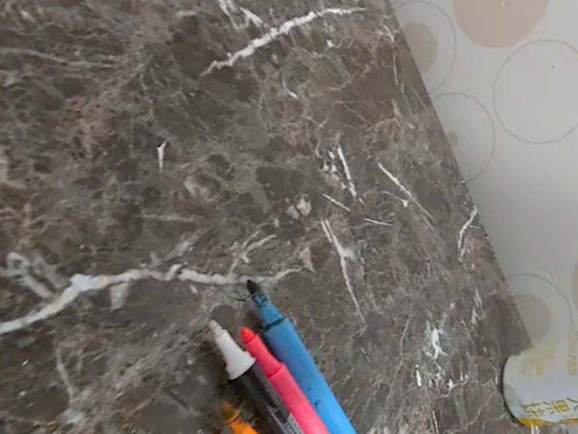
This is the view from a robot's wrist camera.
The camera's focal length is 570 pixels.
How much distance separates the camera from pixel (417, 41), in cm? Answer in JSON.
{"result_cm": 69.3}
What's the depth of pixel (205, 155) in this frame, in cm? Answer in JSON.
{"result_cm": 31.8}
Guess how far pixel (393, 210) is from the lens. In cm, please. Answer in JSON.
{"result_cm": 46.2}
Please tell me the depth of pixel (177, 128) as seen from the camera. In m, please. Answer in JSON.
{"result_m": 0.310}
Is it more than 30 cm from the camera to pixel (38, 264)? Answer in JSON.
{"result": false}
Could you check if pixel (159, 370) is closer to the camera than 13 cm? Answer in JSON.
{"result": false}
